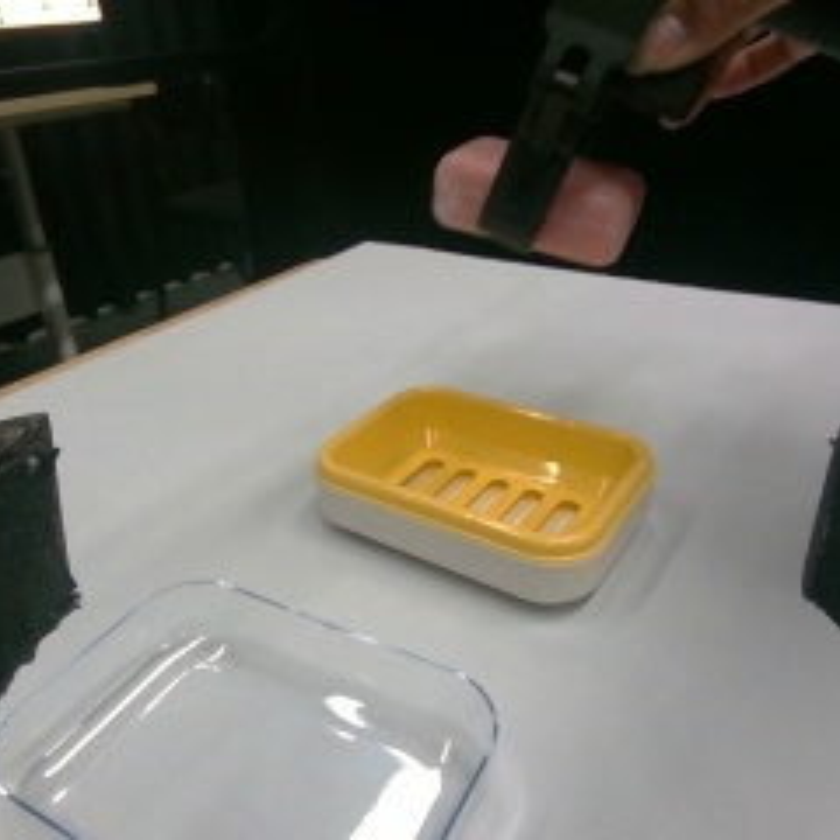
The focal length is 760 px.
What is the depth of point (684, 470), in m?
0.369
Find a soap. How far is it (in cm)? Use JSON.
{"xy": [593, 211], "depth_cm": 28.4}
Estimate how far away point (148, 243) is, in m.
2.451
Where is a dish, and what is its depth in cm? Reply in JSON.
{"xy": [488, 481], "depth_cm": 35.6}
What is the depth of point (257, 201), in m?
1.548
